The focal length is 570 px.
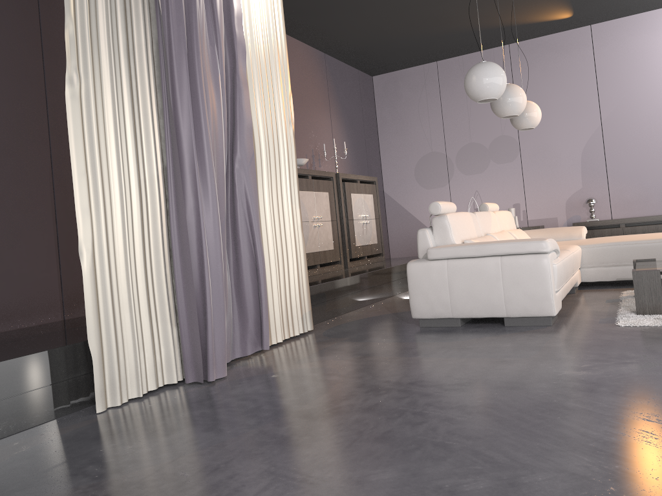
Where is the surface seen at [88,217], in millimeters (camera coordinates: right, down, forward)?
(-1073, -8, 2538)

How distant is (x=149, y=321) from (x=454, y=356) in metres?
1.54

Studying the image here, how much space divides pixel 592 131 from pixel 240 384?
19.9 ft

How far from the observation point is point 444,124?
8.08 m

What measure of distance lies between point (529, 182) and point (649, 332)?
471cm

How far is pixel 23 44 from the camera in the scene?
3612mm

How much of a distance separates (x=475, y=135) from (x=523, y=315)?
4.73 meters

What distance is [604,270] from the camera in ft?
16.3

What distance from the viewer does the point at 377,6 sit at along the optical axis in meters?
5.93

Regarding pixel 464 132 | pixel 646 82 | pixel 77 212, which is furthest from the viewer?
pixel 464 132

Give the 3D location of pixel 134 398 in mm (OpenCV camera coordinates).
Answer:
(-922, 842, 2689)

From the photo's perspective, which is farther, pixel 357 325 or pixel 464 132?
pixel 464 132

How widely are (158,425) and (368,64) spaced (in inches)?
258

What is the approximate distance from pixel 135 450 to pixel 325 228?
4.12 metres

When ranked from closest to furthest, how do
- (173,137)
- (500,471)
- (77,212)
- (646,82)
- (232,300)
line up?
(500,471) → (77,212) → (173,137) → (232,300) → (646,82)

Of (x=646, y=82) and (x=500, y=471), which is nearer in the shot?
(x=500, y=471)

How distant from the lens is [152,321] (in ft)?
9.26

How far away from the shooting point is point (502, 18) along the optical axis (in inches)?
261

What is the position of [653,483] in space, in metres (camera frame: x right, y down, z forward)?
(0.78, 0.64, 1.39)

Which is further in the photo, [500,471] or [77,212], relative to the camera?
[77,212]

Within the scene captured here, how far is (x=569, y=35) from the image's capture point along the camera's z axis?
7.29m

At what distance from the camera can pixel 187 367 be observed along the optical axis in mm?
2845

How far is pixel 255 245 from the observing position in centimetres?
334
